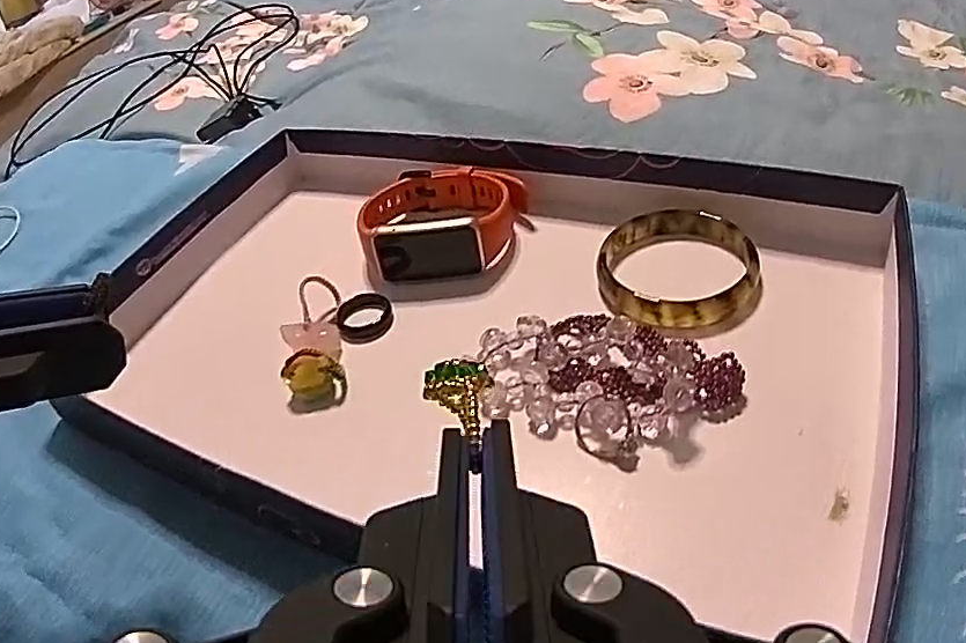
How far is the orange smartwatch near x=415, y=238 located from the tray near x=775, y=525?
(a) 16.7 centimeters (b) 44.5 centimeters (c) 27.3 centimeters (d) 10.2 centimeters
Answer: (a) 16.7 centimeters
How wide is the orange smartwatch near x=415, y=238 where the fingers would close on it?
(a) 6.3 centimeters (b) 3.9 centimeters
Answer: (a) 6.3 centimeters
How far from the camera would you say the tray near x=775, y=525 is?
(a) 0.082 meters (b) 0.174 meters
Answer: (b) 0.174 meters
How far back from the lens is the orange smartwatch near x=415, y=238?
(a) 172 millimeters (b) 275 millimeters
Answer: (b) 275 millimeters
